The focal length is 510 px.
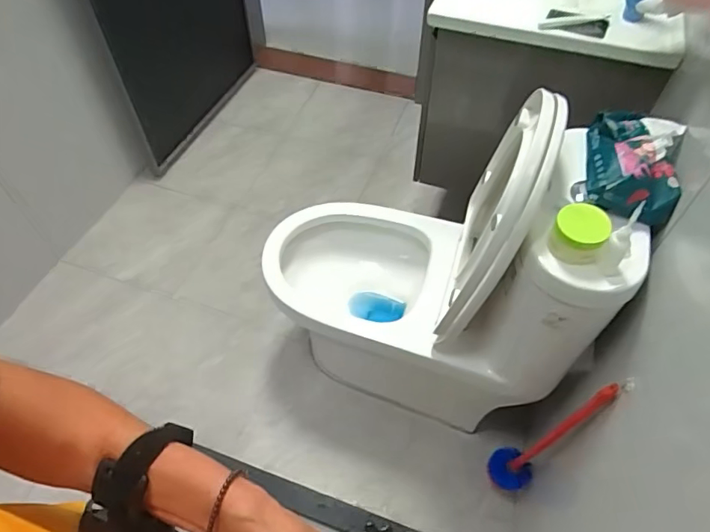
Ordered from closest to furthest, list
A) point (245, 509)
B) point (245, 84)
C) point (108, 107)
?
point (245, 509) → point (108, 107) → point (245, 84)

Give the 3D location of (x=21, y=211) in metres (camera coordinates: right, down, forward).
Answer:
(-0.961, -0.158, 1.460)

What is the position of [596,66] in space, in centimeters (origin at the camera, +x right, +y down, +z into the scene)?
(48.4, -39.9, 101.6)

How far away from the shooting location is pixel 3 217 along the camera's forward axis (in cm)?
142.2

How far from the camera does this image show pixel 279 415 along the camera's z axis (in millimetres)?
1370

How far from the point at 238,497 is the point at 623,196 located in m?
0.685

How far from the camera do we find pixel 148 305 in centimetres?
157.3

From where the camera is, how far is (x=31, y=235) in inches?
60.19

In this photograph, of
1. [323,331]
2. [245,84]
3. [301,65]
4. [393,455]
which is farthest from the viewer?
[301,65]

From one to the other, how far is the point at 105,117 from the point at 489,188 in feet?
4.174

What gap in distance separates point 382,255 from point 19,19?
3.738ft

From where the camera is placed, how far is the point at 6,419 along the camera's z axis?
1.026 ft

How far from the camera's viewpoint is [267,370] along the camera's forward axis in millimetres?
1443

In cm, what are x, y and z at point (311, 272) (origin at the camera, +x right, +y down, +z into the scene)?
(-10.9, 1.6, 127.4)

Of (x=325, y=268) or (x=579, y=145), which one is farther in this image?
(x=325, y=268)

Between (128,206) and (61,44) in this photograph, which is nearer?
(61,44)

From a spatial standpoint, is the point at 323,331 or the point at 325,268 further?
the point at 325,268

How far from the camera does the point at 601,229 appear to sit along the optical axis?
2.269 feet

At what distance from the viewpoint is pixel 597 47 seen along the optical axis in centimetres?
97.6

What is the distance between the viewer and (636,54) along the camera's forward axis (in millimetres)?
973

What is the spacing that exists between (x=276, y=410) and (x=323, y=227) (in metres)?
0.515

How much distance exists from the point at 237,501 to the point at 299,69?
2.365 metres

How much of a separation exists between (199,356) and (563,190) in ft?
3.672
